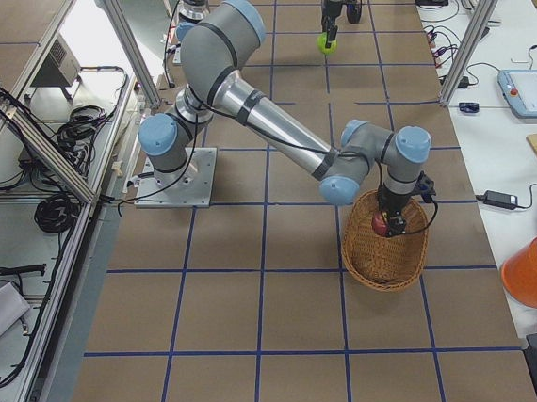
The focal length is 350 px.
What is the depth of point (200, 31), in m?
0.70
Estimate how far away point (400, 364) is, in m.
0.93
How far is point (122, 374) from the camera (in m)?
0.92
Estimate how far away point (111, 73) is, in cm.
254.9
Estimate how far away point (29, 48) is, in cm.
155.8
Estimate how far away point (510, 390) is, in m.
0.90
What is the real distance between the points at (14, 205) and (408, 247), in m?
2.13
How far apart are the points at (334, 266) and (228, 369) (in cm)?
41.7
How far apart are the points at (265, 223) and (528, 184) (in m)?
1.00
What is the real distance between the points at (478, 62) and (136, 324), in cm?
181.8
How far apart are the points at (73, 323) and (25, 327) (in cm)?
20.5
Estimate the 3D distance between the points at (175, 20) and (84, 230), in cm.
123.6
